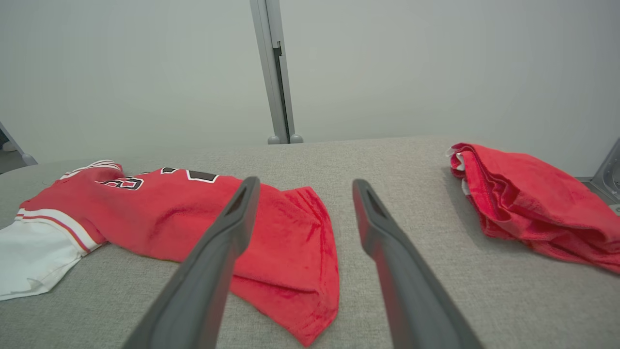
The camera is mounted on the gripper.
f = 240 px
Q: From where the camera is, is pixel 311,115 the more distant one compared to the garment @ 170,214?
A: Yes
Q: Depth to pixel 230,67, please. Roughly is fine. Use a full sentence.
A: Pixel 230,67 has a depth from the camera of 62 centimetres.
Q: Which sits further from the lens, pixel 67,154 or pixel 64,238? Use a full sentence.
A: Of the pair pixel 64,238 and pixel 67,154, the one farther out is pixel 67,154.
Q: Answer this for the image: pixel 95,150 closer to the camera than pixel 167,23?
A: No
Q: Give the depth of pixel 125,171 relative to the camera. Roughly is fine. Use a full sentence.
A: The z-distance from the camera to pixel 125,171 is 40 centimetres.
